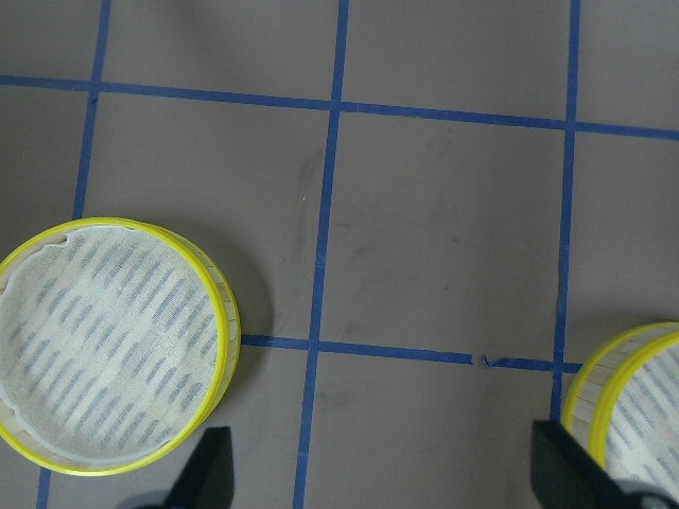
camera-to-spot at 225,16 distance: 50.0 centimeters
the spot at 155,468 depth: 46.8 centimeters
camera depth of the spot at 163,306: 45.5 centimeters
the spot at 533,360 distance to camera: 48.0 centimeters
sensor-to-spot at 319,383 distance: 47.7 centimeters
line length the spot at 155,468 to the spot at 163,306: 15.7 centimeters
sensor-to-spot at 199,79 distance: 49.5 centimeters
